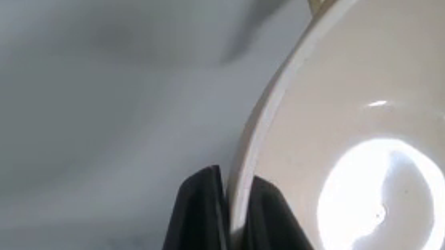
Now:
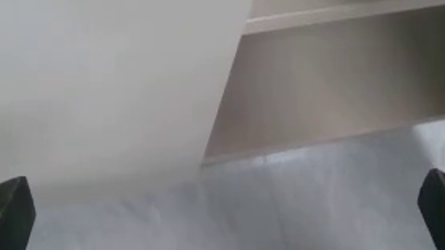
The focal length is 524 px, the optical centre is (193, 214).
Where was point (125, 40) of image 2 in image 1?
[189, 117]
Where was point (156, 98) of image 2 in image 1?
[190, 161]
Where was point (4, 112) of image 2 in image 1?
[60, 163]
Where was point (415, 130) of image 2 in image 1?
hidden
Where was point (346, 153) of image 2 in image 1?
hidden
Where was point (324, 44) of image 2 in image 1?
hidden
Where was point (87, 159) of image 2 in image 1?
[106, 205]
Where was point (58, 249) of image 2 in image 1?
out of view
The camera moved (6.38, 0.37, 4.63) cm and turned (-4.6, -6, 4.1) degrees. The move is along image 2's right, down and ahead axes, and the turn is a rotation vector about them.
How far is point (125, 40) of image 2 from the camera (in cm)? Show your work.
Match in image 1: (189, 117)
Lens distortion: small
Without the rotation = (189, 117) rotated by (4.6, 6, -4.1) degrees = (236, 71)
Disparity in x = 236 - 125 = 111 px
Pixels from centre = 236 - 193 = 43 px
Depth = (focal length * move right - pixels from centre * move ahead) / disparity = (524 * 6.38 - 43 * 4.63) / 111 = (3343.12 - 199.09) / 111 = 3144.03 / 111 = 28.3 cm
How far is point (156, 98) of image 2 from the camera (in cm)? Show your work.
Match in image 1: (190, 161)
Lens distortion: small
Without the rotation = (190, 161) rotated by (4.6, 6, -4.1) degrees = (240, 116)
Disparity in x = 240 - 156 = 84 px
Pixels from centre = 240 - 193 = 47 px
Depth = (focal length * move right - pixels from centre * move ahead) / disparity = (524 * 6.38 - 47 * 4.63) / 84 = (3343.12 - 217.61) / 84 = 3125.51 / 84 = 37.2 cm
